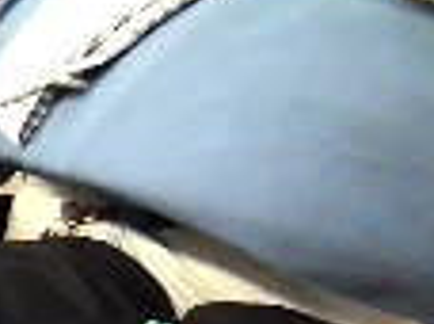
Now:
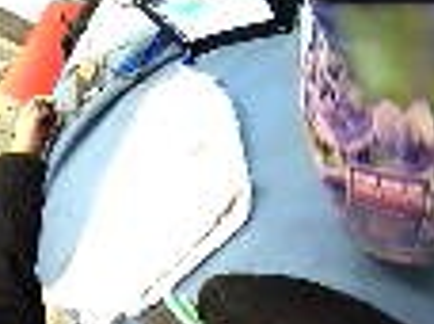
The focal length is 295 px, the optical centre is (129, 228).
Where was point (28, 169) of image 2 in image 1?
out of view
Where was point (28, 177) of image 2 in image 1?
out of view
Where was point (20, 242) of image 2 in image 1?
out of view
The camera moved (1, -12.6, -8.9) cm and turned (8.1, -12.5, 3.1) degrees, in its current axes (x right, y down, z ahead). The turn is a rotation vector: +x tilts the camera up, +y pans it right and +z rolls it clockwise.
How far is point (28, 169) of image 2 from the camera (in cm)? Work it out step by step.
In image 1: out of view, so can't triangulate
Estimated depth ≈ 50.9 cm
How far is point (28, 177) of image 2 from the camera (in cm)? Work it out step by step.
In image 1: out of view, so can't triangulate
Estimated depth ≈ 50.6 cm
